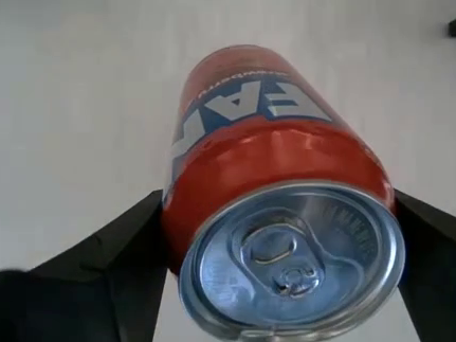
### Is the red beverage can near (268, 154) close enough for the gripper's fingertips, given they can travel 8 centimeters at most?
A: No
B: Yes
B

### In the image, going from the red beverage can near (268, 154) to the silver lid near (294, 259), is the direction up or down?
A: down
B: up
A

